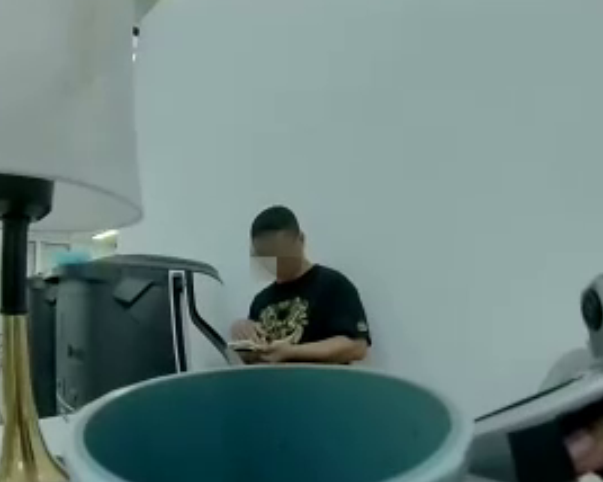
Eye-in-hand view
The depth of the spot at pixel (95, 273) minus the depth of the spot at pixel (52, 28) comes out to 0.88 m.
The spot at pixel (381, 125) appears at a camera distance of 1.27 m.
In this image, the depth of the spot at pixel (194, 167) is roughly 1.82 m.
The estimated depth of the spot at pixel (127, 327) from the camera is 1.06 m.
The photo places the spot at pixel (370, 246) at a depth of 1.24 m.
Measured in 3D, the distance from the spot at pixel (185, 302) to the spot at pixel (381, 125) is 0.99 m.
